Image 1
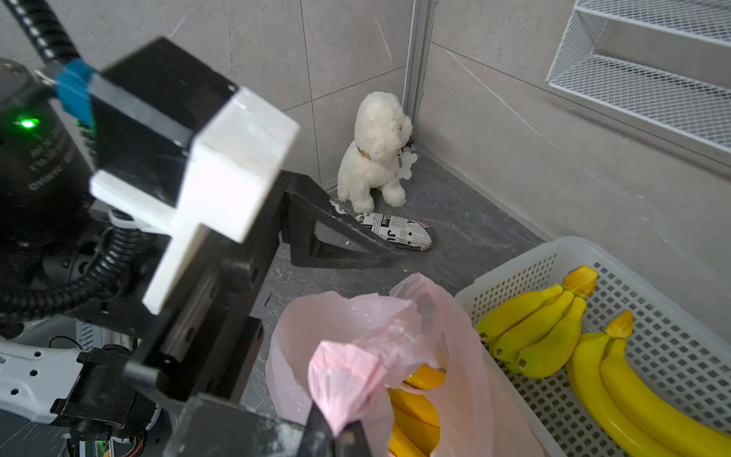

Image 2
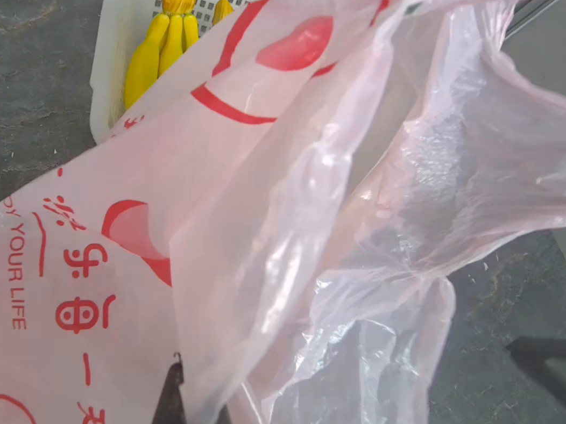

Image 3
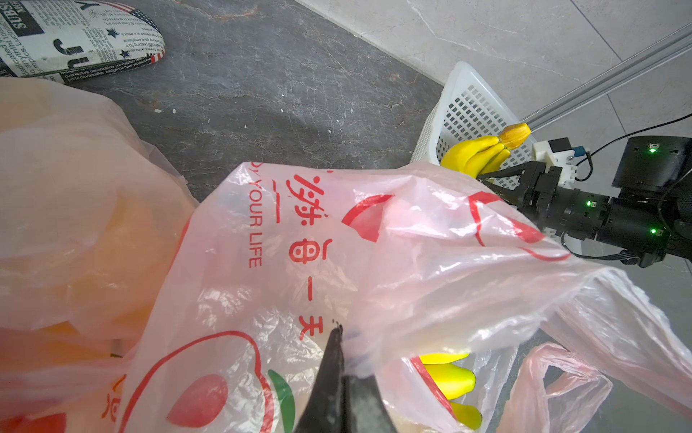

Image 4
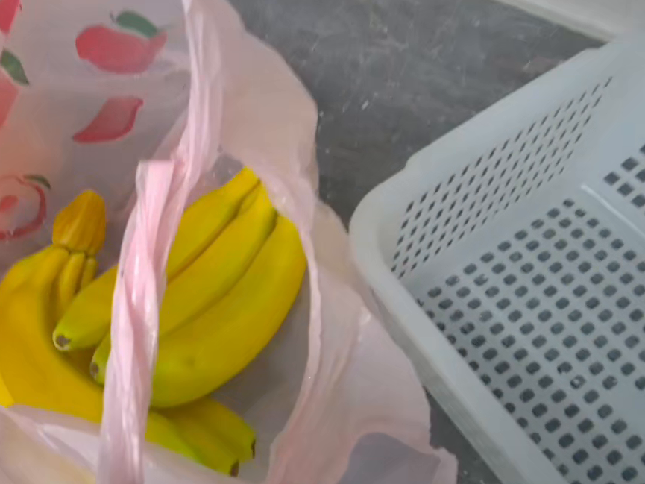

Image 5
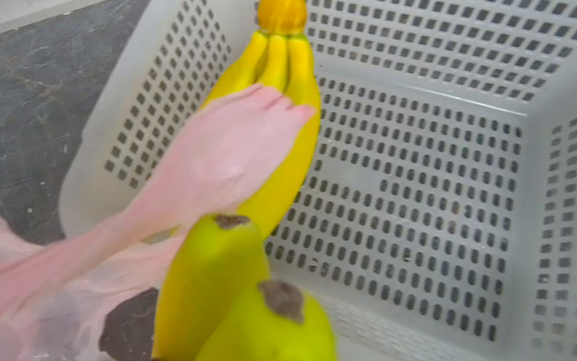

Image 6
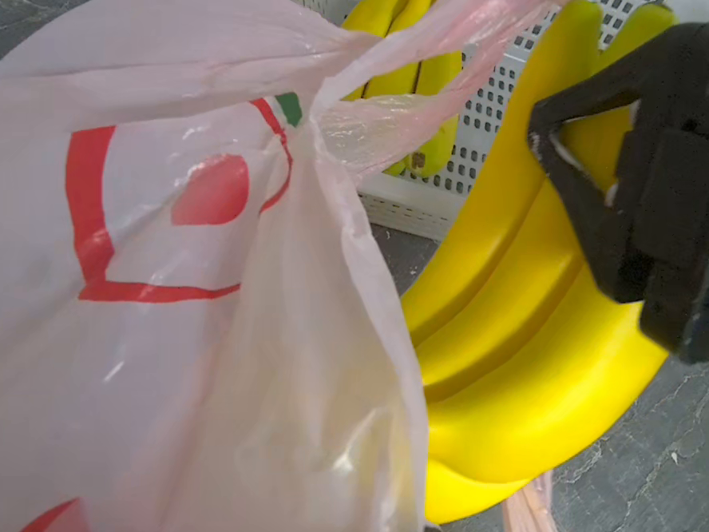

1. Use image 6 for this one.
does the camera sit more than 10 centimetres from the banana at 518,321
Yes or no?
yes
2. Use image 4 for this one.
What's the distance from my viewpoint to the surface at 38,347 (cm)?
24 centimetres
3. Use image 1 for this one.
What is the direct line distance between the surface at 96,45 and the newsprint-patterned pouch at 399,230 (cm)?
54 centimetres
